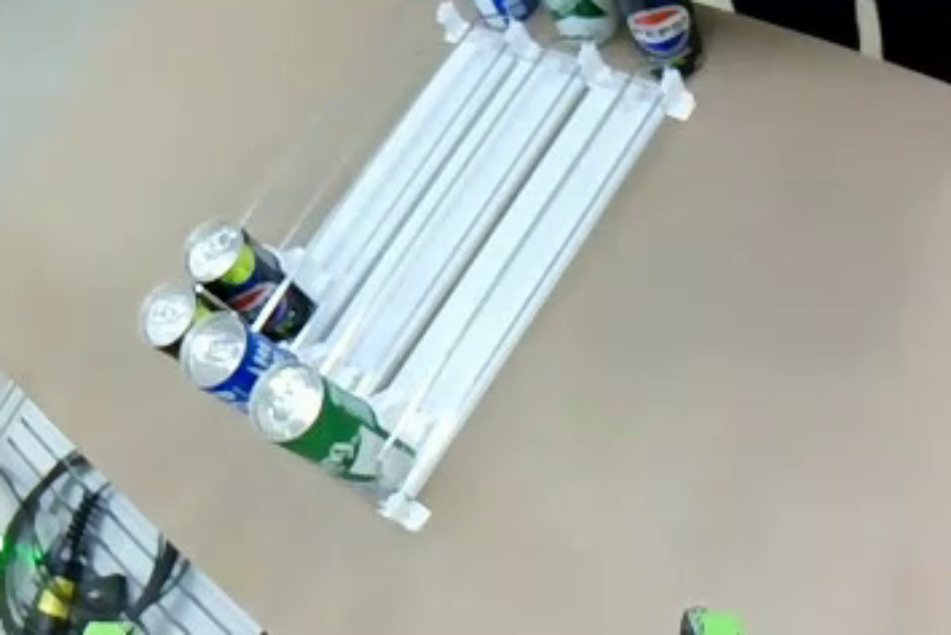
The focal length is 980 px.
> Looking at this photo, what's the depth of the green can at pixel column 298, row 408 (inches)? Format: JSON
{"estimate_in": 22.5}
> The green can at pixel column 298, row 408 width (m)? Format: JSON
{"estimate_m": 0.046}
